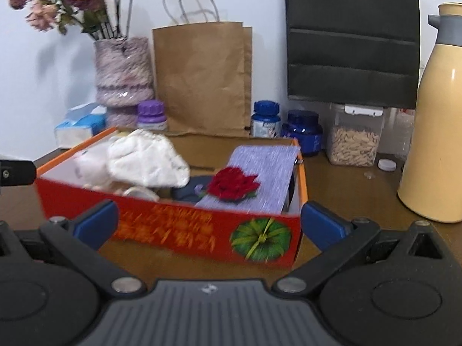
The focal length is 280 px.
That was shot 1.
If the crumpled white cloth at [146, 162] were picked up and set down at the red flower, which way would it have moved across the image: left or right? Right.
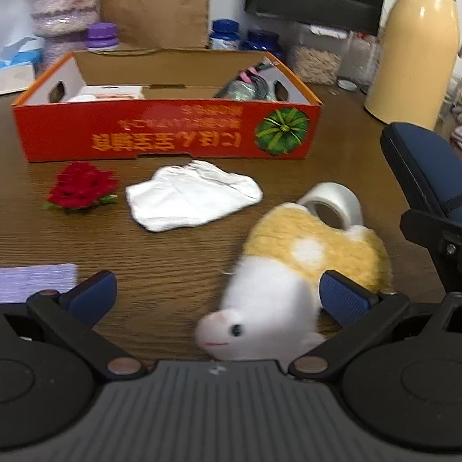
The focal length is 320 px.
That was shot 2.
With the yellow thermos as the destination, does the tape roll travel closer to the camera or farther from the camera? Farther.
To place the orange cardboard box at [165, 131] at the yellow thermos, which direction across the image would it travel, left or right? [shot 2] Right.
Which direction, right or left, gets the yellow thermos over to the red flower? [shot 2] Left.
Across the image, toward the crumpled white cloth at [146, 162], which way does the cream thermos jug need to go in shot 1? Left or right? Left.
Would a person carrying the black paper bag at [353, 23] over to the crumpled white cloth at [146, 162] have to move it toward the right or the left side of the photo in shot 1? Left.
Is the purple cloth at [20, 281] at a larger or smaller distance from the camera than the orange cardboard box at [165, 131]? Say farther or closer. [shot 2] Closer.
